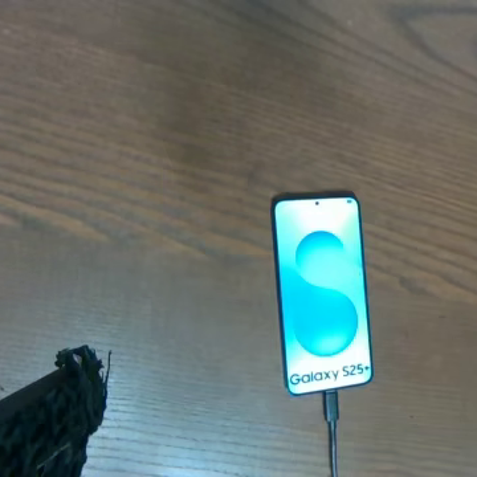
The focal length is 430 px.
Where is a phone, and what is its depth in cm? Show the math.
Pixel: (318, 240)
Edges: (313, 192), (329, 388)
Apparent span = √((329 - 313)² + (388 - 192)²) = 197 px
Real span ≈ 16.1 cm
Depth = focal length × real span / apparent span = 430 × 16.1 / 197 = 35.1 cm
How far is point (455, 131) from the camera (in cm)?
40.8
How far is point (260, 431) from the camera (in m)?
0.342
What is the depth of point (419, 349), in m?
0.385
